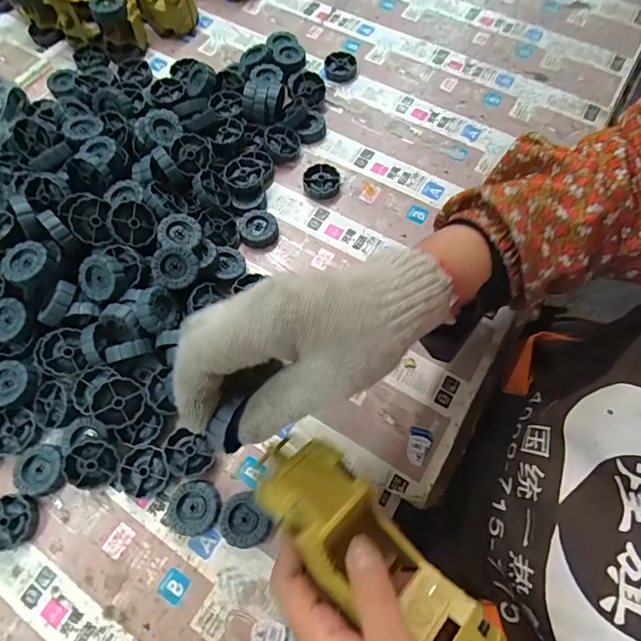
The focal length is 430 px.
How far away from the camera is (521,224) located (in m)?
0.257

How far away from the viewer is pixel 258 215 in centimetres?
43.0

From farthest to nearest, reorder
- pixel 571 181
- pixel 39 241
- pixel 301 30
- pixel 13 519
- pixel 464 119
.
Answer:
pixel 301 30, pixel 464 119, pixel 39 241, pixel 13 519, pixel 571 181

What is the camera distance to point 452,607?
0.237 metres

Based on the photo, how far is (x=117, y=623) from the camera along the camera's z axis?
311 mm

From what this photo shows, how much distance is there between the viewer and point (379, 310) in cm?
22.7

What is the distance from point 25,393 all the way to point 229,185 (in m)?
0.262

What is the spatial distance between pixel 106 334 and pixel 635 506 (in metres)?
0.386

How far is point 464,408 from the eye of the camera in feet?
1.192

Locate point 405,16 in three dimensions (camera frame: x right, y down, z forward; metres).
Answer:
(0.106, -0.379, 0.534)

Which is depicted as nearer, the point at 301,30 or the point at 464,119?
the point at 464,119

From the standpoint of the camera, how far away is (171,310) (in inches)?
14.58

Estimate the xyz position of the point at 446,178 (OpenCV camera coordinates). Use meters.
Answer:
(0.133, -0.150, 0.452)

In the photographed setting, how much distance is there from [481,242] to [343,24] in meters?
0.452

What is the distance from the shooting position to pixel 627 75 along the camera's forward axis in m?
0.505

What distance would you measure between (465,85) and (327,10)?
21.3 centimetres

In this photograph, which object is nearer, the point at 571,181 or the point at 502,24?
the point at 571,181

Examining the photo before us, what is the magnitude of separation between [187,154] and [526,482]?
1.331ft

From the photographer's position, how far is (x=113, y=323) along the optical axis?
356 mm

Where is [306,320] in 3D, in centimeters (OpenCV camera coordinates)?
(-0.7, 0.0, 22.0)

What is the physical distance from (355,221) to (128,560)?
35.5cm

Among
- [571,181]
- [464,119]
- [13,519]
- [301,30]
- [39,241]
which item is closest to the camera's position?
[571,181]

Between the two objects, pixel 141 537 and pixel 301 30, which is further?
pixel 301 30
